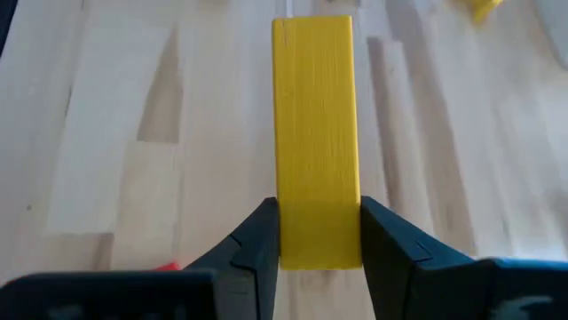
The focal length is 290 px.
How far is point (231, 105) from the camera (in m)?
0.254
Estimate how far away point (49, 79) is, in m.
0.224
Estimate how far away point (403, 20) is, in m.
0.336
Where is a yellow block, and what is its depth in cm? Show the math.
Position in the image: (312, 40)
Endpoints: (312, 17), (321, 268)
Span in pixels = √((321 - 312)² + (268 - 17)²) = 251 px
Physical span ≈ 9.0 cm
Depth = focal length × physical span / span in pixels = 290 × 9.0 / 251 = 10.4 cm
